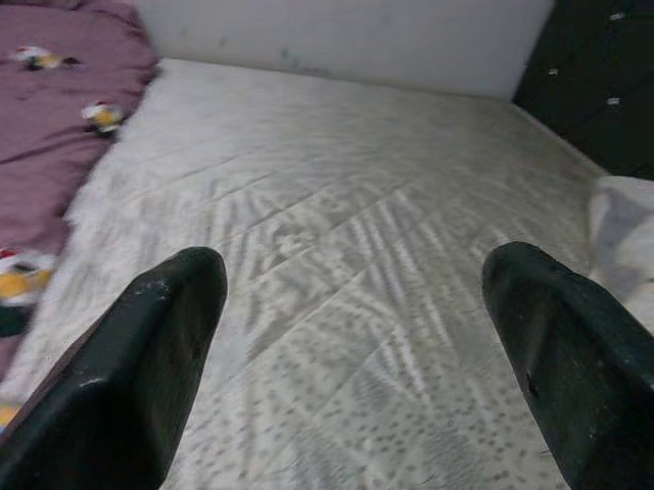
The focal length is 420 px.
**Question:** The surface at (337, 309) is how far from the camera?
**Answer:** That's 0.575 m.

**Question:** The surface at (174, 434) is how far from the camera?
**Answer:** That's 0.076 m.

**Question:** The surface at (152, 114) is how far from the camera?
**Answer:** That's 0.941 m.

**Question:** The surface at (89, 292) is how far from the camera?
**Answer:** That's 0.529 m.

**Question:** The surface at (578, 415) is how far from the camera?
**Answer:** That's 0.067 m.

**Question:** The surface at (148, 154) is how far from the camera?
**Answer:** That's 0.810 m.

